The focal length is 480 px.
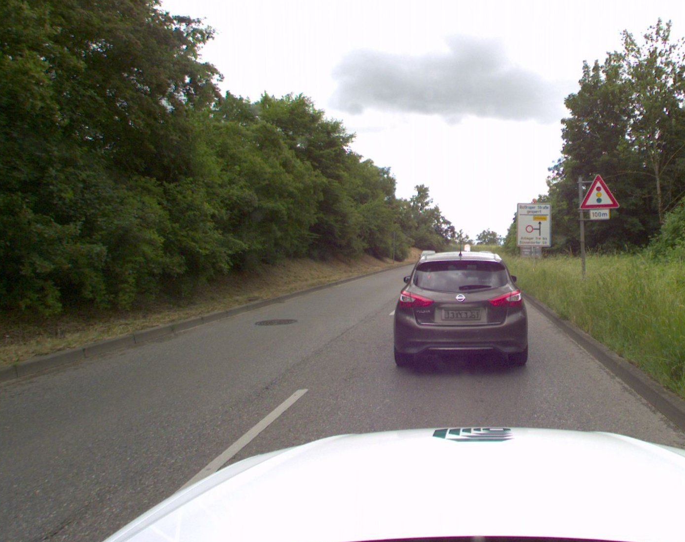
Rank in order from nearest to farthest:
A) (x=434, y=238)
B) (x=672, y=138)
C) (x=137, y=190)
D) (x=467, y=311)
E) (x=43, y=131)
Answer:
(x=467, y=311) < (x=43, y=131) < (x=137, y=190) < (x=672, y=138) < (x=434, y=238)

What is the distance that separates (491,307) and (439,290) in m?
0.68

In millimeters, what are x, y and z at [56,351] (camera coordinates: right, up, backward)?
(-3681, -1058, -7776)

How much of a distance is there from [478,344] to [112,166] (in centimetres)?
1029

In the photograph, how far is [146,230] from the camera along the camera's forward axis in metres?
11.0

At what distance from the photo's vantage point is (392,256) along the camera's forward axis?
43.4 m

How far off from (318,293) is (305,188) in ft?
12.6

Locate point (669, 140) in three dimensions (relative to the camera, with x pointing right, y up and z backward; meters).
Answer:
(19.63, 7.77, -24.64)

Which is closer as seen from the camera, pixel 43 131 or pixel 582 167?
pixel 43 131

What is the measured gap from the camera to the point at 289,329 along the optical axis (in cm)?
983

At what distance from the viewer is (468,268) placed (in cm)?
592

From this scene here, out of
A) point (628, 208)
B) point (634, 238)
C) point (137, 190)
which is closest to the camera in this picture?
point (137, 190)

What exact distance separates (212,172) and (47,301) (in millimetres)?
5193

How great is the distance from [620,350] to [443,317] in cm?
243

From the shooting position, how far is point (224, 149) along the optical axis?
54.0ft

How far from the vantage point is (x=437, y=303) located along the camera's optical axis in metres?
5.81

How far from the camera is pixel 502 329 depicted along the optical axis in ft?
18.3

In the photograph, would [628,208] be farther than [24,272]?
Yes

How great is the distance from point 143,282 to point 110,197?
1.85m

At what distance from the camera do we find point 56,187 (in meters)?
10.0

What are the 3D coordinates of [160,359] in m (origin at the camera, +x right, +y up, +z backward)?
(-2.42, -1.22, -7.75)

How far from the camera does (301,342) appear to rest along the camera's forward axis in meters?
8.45
